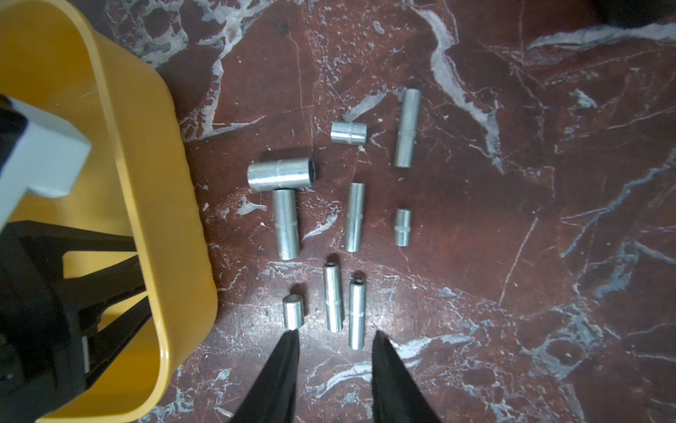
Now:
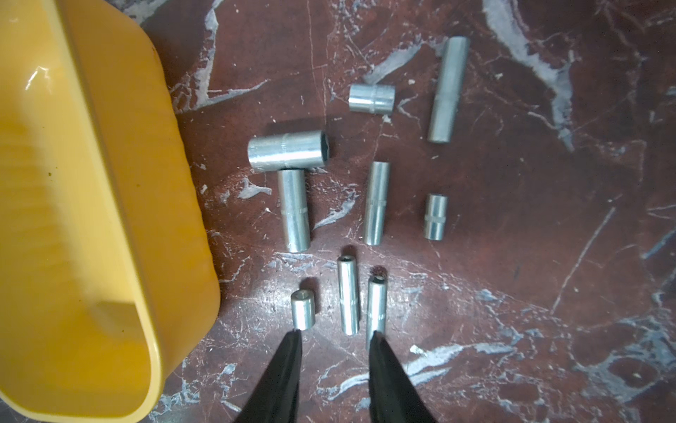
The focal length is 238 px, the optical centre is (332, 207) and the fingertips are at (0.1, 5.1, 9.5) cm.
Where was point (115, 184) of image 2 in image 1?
[139, 202]
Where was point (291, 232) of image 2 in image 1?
[283, 242]
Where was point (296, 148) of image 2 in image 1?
[288, 172]
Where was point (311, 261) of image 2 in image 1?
[301, 268]
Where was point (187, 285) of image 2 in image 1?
[191, 290]
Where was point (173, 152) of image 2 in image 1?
[181, 175]
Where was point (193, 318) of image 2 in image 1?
[194, 323]
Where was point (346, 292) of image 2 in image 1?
[331, 293]
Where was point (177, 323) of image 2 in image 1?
[181, 327]
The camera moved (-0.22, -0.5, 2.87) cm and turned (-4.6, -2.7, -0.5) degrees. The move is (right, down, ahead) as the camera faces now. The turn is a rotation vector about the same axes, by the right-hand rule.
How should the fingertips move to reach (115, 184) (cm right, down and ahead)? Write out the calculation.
Same point in image 1: (139, 202)
Lens distortion: small
With the camera's turn undone = (139, 202) rotated by (4.6, 2.7, 0.5) degrees = (156, 182)
Parallax in x = 156 - 115 = 41 px
Pixels from centre = 156 - 332 = -176 px
Depth = (focal length * move right - pixels from centre * move ahead) / parallax = (238 * (-0.22) - (-176) * 2.87) / 41 = (-52.36 - (-505.12)) / 41 = 452.76 / 41 = 11.0 cm
Right of the camera = (x - centre x) * depth / focal length = (115 - 332) * 11.0 / 238 = -10.0 cm
Down from the camera = (y - centre y) * depth / focal length = (184 - 207) * 11.0 / 238 = -1.1 cm
From the fingertips = (right, down, depth) - fingertips = (-10.0, -1.1, 11.0) - (0.1, 5.1, 9.5) = (-10.1, -6.2, 1.5) cm
If I closed now, would that point be between the fingertips? no
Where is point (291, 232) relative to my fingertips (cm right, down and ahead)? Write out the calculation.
Same point in image 1: (283, 242)
Lens distortion: small, but non-square pixels can throw off triangulation
Depth by eye ≈ 14.9 cm
Right of the camera ≈ -2.5 cm
Down from the camera ≈ 1.4 cm
From the fingertips = (right, down, depth) - fingertips = (-2.5, 1.4, 14.9) - (0.1, 5.1, 9.5) = (-2.6, -3.7, 5.4) cm
If I closed now, would that point be between the fingertips? no
